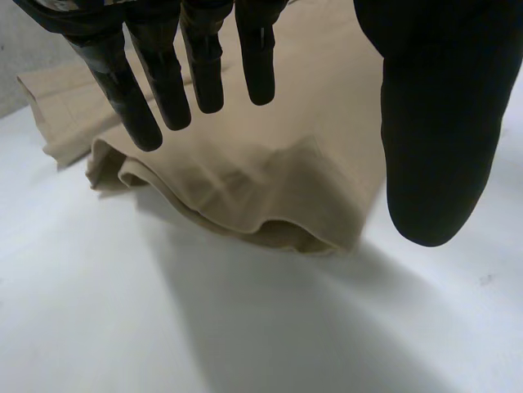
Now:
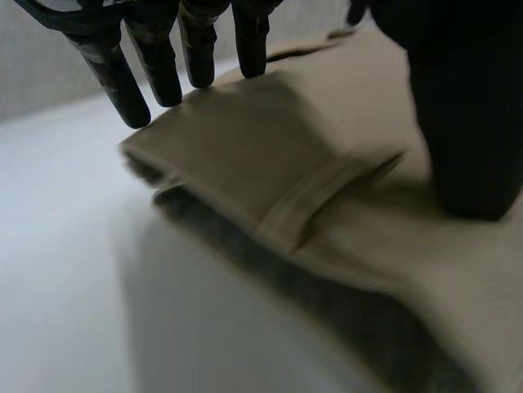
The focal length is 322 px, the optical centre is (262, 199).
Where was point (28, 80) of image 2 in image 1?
[53, 41]
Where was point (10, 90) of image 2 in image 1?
[41, 53]
